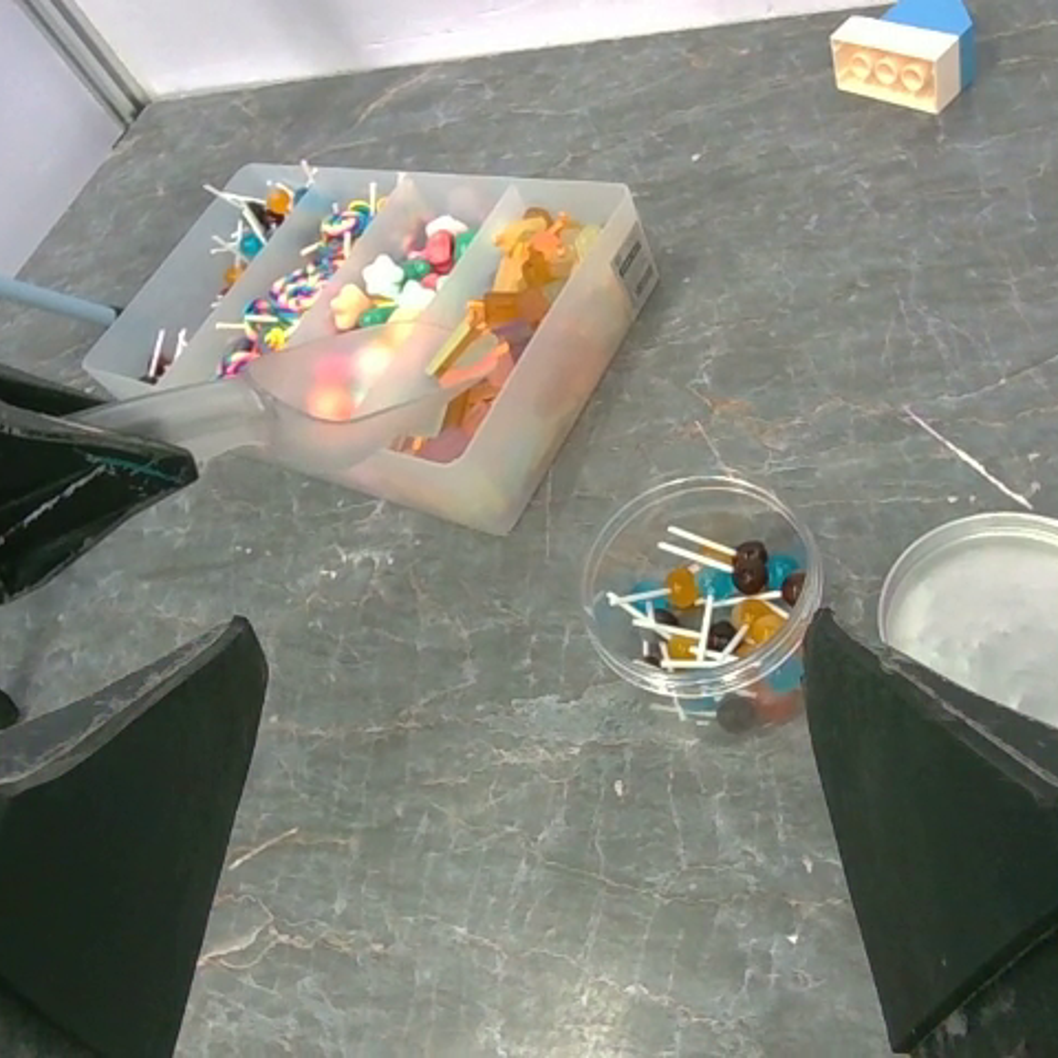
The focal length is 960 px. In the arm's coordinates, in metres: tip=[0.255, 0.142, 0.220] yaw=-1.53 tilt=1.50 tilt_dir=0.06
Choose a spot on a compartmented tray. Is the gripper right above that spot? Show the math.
Compartmented tray: at (470, 486)
Where the gripper would land: (766, 928)
Gap right in the image ≈ -0.095 m
Gap up in the image ≈ 0.179 m
Image right, in the arm's axes = (cos(yaw), sin(yaw)) = (cos(-1.53), sin(-1.53)) = (0.041, -0.999)
Image up, in the arm's axes = (-sin(yaw), cos(yaw)) = (0.999, 0.041)
Move = gap right · image right + gap up · image up = -0.095 · (0.041, -0.999) + 0.179 · (0.999, 0.041) = (0.175, 0.102) m
Target = tip + move = (0.255, 0.142) + (0.175, 0.102) = (0.430, 0.244) m
Length of the move = √(0.175² + 0.102²) = 0.203 m
Lined up (within 0.02 m)? 0.203 ≥ 0.02, so no
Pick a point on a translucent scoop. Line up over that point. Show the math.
Translucent scoop: at (333, 395)
Where the gripper would land: (766, 928)
Gap right in the image ≈ -0.176 m
Gap up in the image ≈ 0.262 m
Image right, in the arm's axes = (cos(yaw), sin(yaw)) = (cos(-1.53), sin(-1.53)) = (0.041, -0.999)
Image up, in the arm's axes = (-sin(yaw), cos(yaw)) = (0.999, 0.041)
Move = gap right · image right + gap up · image up = -0.176 · (0.041, -0.999) + 0.262 · (0.999, 0.041) = (0.255, 0.187) m
Target = tip + move = (0.255, 0.142) + (0.255, 0.187) = (0.510, 0.329) m
Length of the move = √(0.255² + 0.187²) = 0.316 m
Lined up before the move (within 0.02 m)? 0.316 ≥ 0.02, so no
